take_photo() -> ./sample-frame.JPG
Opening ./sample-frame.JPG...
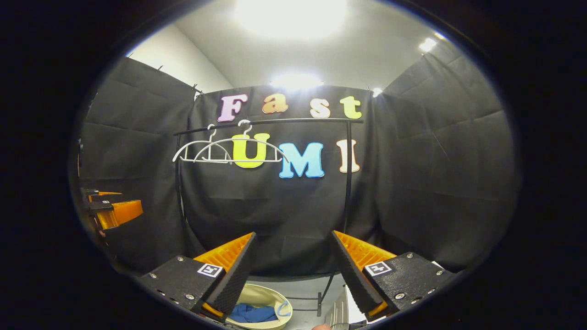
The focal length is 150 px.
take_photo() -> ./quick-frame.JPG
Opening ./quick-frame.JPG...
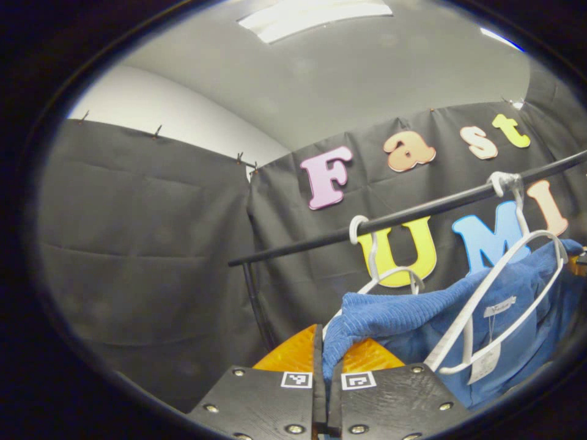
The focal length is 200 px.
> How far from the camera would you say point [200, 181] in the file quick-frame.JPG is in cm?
About 94.5 centimetres
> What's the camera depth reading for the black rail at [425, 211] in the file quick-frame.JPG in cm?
About 18.7 centimetres
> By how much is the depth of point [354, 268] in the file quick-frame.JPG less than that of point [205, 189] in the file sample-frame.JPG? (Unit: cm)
28.1 centimetres
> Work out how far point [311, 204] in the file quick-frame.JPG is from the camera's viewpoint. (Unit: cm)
About 95.7 centimetres
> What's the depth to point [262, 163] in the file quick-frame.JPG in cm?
About 133.9 centimetres
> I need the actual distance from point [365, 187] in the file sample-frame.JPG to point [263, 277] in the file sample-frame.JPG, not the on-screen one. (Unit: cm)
About 117.8 centimetres
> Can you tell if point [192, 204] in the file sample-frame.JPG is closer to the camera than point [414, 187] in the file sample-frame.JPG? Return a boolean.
False
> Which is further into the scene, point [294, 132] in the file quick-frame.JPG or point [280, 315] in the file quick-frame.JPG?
Point [294, 132] in the file quick-frame.JPG
